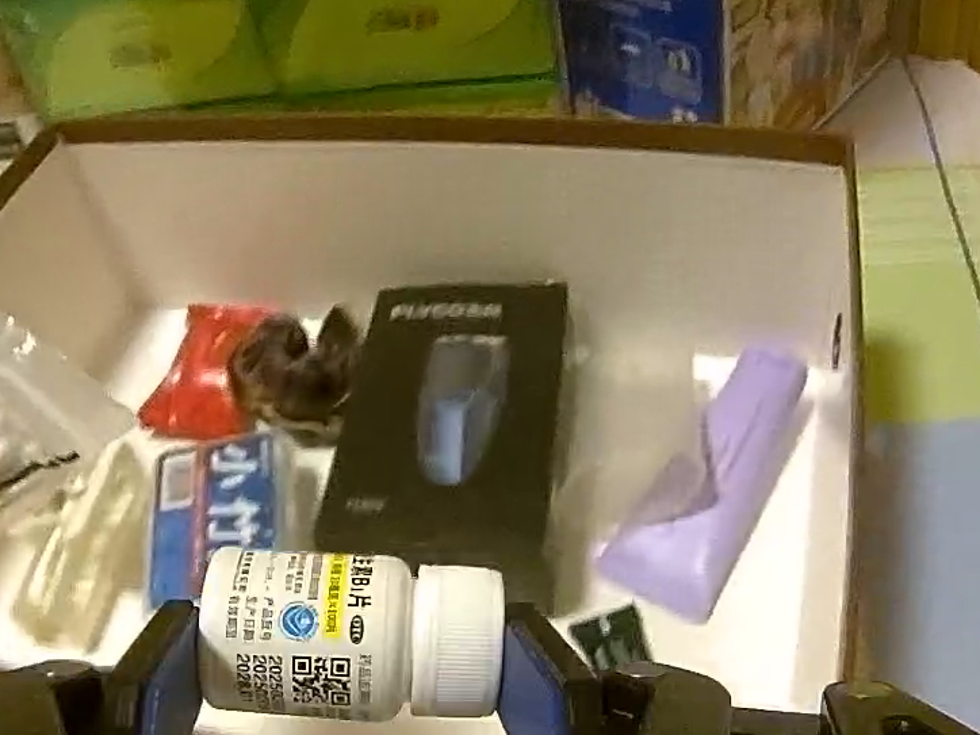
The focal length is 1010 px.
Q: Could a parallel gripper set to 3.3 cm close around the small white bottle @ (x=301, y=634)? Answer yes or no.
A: Yes
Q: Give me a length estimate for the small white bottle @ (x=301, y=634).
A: 38 mm
